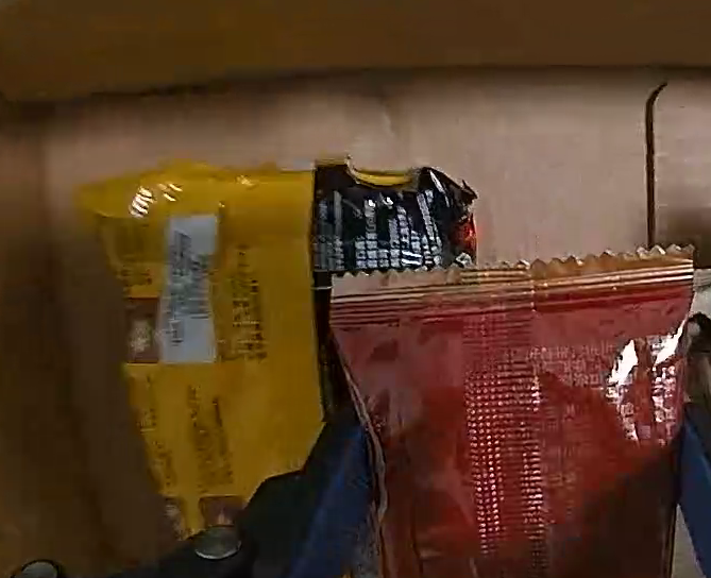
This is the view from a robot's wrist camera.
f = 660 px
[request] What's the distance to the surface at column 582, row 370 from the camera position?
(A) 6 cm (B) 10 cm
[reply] (B) 10 cm
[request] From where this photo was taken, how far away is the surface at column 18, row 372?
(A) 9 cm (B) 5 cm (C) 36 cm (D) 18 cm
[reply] (D) 18 cm
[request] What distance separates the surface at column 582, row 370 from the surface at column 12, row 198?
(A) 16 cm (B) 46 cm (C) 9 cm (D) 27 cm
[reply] (A) 16 cm
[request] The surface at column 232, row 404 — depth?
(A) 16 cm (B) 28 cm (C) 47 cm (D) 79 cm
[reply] (A) 16 cm
